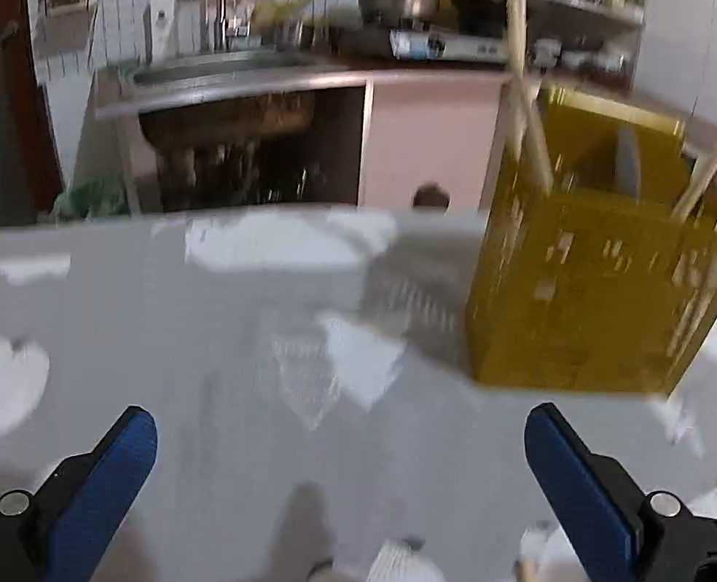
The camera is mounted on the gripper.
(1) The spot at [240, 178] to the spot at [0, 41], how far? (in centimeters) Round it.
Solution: 91 centimeters
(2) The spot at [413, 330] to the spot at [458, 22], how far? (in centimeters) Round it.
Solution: 148 centimeters
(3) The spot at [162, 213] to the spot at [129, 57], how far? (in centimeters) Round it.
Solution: 55 centimeters
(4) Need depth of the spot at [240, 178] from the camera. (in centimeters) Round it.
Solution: 127 centimeters
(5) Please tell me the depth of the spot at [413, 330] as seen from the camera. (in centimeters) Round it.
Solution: 29 centimeters
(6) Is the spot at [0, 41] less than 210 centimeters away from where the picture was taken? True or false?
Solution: True
